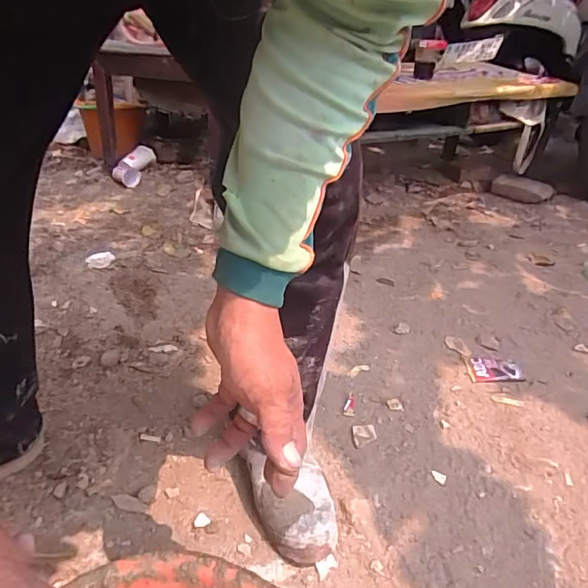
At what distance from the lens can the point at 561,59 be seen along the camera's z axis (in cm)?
223.2

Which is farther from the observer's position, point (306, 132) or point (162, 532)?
point (162, 532)

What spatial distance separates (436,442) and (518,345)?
37.8 centimetres

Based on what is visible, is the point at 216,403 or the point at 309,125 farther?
the point at 216,403

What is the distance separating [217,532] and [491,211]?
1529 millimetres

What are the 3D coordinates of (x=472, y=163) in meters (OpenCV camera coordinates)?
(0.778, -0.568, 2.062)

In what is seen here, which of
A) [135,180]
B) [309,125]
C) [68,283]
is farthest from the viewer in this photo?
[135,180]

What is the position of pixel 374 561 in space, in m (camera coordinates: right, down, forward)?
(0.105, 0.350, 0.618)

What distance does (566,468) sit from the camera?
755 millimetres

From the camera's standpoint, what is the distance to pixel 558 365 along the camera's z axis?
988 mm

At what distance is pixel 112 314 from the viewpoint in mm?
1061

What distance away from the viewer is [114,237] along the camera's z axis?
1.378 meters

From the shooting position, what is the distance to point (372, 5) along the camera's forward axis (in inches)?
12.15

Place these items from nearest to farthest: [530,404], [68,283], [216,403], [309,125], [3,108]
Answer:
[309,125], [216,403], [3,108], [530,404], [68,283]

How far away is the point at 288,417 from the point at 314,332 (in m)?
0.219

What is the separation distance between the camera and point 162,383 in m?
0.869

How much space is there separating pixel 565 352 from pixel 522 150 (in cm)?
101.4

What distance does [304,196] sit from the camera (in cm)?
35.5

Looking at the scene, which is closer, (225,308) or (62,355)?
(225,308)

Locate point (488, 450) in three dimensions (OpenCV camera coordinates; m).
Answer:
(0.325, 0.261, 0.789)

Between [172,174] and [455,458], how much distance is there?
148.4 cm

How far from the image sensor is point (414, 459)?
766 mm

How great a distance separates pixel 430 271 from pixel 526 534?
0.748 metres
